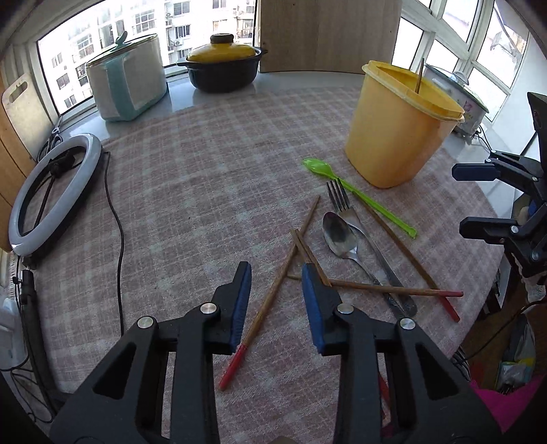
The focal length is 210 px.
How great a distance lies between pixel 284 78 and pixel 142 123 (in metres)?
0.35

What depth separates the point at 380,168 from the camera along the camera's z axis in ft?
0.77

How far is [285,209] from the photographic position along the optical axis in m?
0.23

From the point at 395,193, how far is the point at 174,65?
2.019 ft

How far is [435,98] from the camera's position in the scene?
0.20m

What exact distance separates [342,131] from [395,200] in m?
0.15

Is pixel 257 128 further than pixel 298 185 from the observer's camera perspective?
Yes

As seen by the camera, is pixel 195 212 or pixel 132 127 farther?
pixel 132 127

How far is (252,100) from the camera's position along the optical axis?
35.6 centimetres

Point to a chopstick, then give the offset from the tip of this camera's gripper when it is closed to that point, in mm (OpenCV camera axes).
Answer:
(269, 301), offset (-4, 39, 42)

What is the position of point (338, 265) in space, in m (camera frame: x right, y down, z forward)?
(0.063, 0.049, 0.198)

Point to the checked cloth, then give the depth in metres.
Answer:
(191,191), 0.230 metres

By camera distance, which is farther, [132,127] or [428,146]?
[132,127]

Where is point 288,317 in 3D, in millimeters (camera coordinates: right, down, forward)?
(12, 88, 168)

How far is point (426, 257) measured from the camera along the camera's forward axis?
20.8cm

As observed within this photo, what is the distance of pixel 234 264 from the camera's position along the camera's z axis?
19.0cm

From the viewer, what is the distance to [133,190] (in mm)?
223

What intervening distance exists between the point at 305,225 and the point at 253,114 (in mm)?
224

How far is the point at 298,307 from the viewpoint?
0.569 ft
